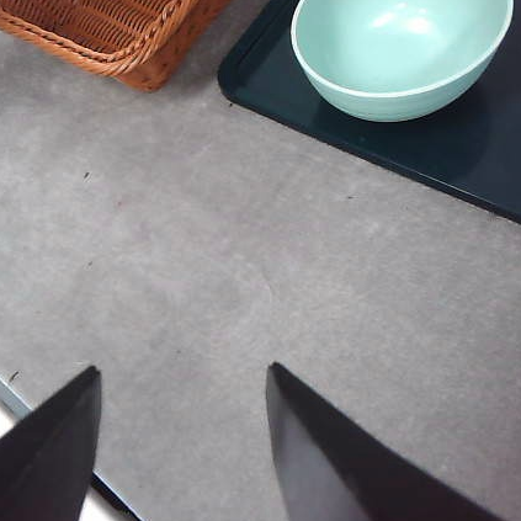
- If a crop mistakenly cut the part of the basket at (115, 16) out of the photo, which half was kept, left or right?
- right
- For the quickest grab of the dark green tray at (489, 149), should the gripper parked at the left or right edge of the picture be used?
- right
